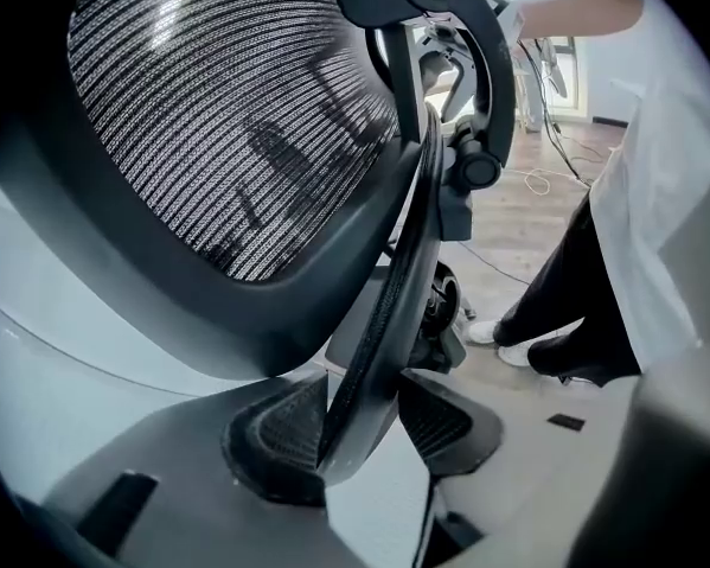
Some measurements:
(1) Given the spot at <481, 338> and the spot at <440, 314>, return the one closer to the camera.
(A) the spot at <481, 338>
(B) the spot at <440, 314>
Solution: B
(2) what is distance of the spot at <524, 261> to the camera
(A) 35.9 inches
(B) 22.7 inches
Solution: A
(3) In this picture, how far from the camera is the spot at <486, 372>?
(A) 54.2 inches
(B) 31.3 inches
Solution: B
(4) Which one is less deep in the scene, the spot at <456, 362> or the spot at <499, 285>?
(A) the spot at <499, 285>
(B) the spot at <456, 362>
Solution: B
